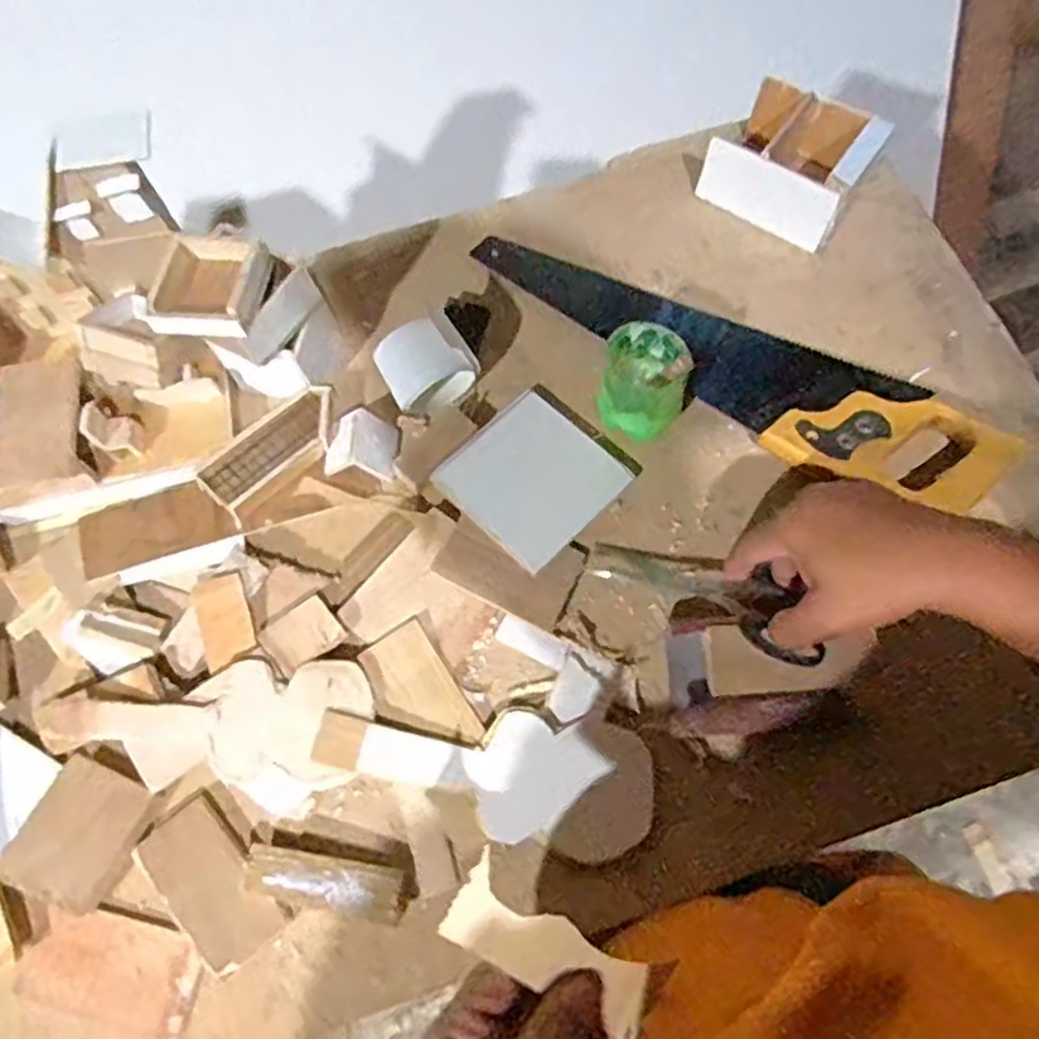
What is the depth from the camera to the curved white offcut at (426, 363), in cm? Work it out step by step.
Edge pixels: (407, 322), (452, 405)
True size across the view ≈ 6.8 cm
Size in the image = sqrt((452 - 407)^2 + (405 - 322)^2) = 94 px
Focal length ≈ 750 px
Distance = focal length * true size / size in the image = 750 * 6.8 / 94 = 54.3 cm
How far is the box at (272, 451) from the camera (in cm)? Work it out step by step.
Edge pixels: (211, 497), (330, 391)
True size across the view ≈ 11.2 cm
Size in the image = sqrt((330 - 211)^2 + (497 - 391)^2) = 159 px
Distance = focal length * true size / size in the image = 750 * 11.2 / 159 = 52.8 cm
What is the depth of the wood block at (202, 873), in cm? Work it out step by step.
Edge pixels: (165, 819), (255, 952)
True size across the view ≈ 9.3 cm
Size in the image = sqrt((255 - 165)^2 + (952 - 819)^2) = 161 px
Distance = focal length * true size / size in the image = 750 * 9.3 / 161 = 43.3 cm
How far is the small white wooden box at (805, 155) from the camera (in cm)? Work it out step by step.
Edge pixels: (710, 140), (842, 206)
True size across the view ≈ 11.7 cm
Size in the image = sqrt((842 - 710)^2 + (206 - 140)^2) = 148 px
Distance = focal length * true size / size in the image = 750 * 11.7 / 148 = 59.3 cm
